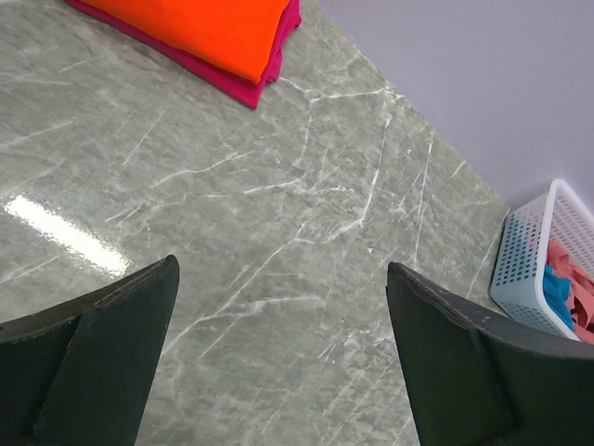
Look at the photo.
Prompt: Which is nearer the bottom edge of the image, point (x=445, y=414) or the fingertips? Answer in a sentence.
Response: Point (x=445, y=414) is closer to the bottom edge than the fingertips.

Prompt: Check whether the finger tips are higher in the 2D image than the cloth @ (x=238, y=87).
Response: No.

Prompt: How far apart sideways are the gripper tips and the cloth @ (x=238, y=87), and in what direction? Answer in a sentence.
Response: The arm's lateral step to align the jaws with the cloth @ (x=238, y=87) is 6.7 centimetres left.

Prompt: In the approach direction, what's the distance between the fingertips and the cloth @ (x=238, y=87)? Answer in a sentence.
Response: The cloth @ (x=238, y=87) lies ahead of the gripper tips, along the gripper axis, by 31.9 centimetres.

